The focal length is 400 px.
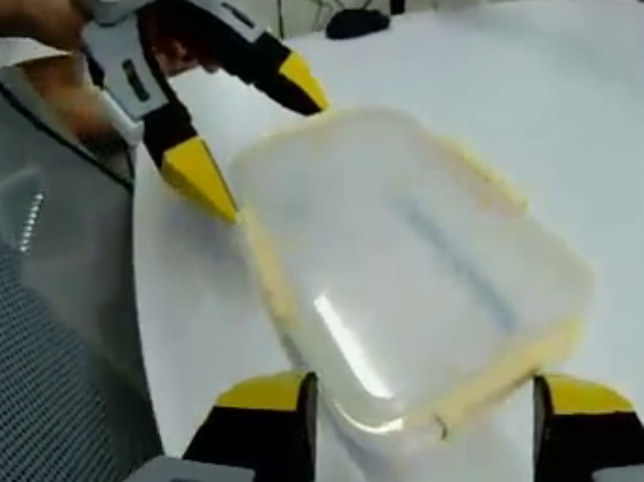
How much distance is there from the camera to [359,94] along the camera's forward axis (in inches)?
15.17

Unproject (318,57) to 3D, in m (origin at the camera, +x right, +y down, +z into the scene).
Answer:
(-0.013, -0.235, 0.477)

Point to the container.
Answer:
(412, 263)

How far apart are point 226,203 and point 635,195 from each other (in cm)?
28.2

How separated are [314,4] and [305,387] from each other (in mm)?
1054

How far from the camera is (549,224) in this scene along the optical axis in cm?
23.0

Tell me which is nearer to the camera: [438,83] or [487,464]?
[487,464]

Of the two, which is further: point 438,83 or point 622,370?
point 438,83

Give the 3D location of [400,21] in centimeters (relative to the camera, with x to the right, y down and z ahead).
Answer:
(11.2, -34.9, 55.4)

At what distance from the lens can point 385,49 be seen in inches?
18.47

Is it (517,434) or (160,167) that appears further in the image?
(160,167)

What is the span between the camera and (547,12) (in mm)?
558

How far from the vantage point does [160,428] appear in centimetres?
18.7

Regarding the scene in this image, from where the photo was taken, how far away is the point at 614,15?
0.552 m

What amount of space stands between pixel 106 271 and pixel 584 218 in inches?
13.69

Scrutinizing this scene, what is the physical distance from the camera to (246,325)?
224 mm

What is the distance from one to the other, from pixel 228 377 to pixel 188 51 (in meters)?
0.201

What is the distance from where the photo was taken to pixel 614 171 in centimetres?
25.0
